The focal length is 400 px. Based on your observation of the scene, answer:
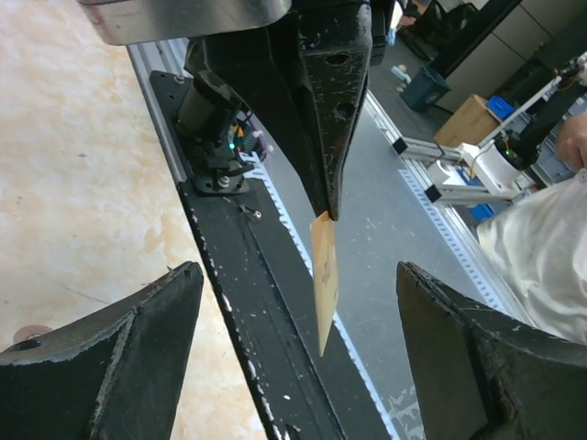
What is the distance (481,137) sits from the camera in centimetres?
334.8

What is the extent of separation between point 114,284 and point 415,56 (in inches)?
215.19

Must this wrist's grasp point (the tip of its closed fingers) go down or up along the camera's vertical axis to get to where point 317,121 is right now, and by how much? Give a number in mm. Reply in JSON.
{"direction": "up", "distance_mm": 59}

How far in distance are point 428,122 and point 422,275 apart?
425.1cm

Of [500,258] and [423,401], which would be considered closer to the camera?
[423,401]

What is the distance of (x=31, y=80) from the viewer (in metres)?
0.40

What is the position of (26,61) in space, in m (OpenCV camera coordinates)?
(-0.276, -0.163, 0.406)

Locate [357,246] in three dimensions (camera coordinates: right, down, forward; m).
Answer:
(0.086, 0.035, 0.532)

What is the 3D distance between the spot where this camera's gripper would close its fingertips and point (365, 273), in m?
0.37

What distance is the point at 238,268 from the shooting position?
0.40 meters

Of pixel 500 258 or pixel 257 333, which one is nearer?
pixel 257 333

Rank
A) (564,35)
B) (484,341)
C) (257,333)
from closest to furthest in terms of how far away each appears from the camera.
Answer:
(484,341)
(257,333)
(564,35)

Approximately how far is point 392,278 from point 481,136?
327.8 centimetres

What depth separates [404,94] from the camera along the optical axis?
4058 mm

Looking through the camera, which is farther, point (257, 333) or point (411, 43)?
point (411, 43)

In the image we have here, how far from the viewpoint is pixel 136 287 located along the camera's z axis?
0.33 meters

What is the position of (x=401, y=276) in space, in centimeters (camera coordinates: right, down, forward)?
(3.9, 2.0, 14.2)

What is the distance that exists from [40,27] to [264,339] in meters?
0.43

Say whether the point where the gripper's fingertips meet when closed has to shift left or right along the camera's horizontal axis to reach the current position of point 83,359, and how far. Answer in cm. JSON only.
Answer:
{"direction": "left", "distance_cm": 3.8}

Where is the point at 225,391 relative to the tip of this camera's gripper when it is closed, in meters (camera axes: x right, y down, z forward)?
(-0.056, 0.118, 0.167)

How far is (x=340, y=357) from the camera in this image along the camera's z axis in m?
0.40

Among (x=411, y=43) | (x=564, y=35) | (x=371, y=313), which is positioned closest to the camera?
(x=371, y=313)

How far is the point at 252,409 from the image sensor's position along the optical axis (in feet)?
1.05

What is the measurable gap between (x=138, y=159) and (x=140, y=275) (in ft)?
0.46

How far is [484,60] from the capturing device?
4031 mm

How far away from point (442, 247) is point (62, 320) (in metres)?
0.57

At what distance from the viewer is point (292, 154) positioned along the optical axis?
17.8cm
